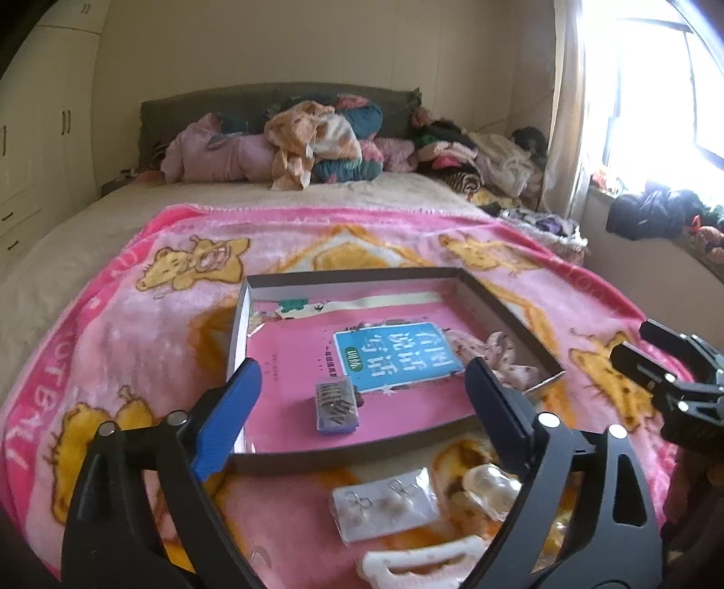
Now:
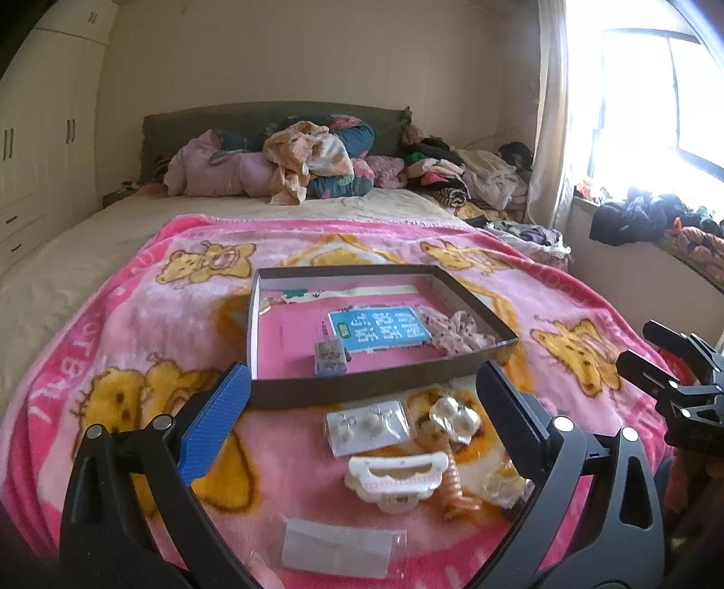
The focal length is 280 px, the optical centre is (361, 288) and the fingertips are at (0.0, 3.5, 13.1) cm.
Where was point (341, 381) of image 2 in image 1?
[351, 447]
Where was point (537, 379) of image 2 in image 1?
[579, 416]
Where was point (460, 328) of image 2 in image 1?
[497, 357]
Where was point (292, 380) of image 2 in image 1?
[287, 452]
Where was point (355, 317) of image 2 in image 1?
[367, 339]
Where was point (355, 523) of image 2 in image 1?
out of view
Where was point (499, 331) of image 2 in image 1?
[541, 359]
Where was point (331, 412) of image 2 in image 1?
[338, 488]
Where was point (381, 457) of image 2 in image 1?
[403, 550]
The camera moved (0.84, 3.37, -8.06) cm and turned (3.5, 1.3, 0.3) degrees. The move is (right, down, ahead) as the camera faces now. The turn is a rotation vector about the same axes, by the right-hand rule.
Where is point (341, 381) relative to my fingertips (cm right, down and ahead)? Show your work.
In image 1: (351, 447)
Lens distortion: too large to triangulate
Depth ≈ 22.9 cm
Right of the camera ≈ -1.7 cm
Down from the camera ≈ 7.9 cm
From the fingertips = (right, down, depth) - fingertips = (-1.7, 7.9, 22.9) - (0.0, 3.5, 13.1) = (-1.7, 4.4, 9.8) cm
Is that point where the fingertips would close? no
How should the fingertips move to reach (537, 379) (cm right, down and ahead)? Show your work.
In image 1: (579, 416)
Lens distortion: too large to triangulate
Depth ≈ 27.6 cm
Right of the camera ≈ 21.4 cm
Down from the camera ≈ 11.1 cm
From the fingertips = (right, down, depth) - fingertips = (21.4, 11.1, 27.6) - (0.0, 3.5, 13.1) = (21.4, 7.6, 14.5) cm
Is that point where the fingertips would close? no
